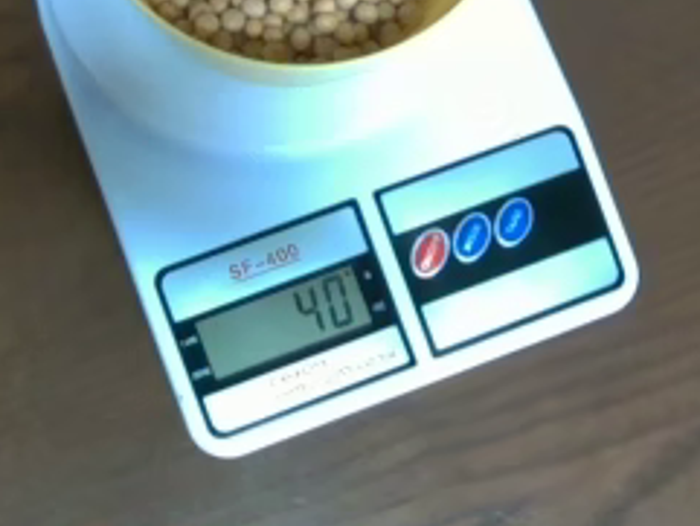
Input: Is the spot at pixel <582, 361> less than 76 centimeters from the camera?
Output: Yes
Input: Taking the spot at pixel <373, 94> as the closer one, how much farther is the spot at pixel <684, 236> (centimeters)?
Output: The range offset of the spot at pixel <684, 236> beyond the spot at pixel <373, 94> is 5.0 centimeters.
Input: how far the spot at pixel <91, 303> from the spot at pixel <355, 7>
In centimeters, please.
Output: The distance from the spot at pixel <91, 303> to the spot at pixel <355, 7> is 12.5 centimeters.
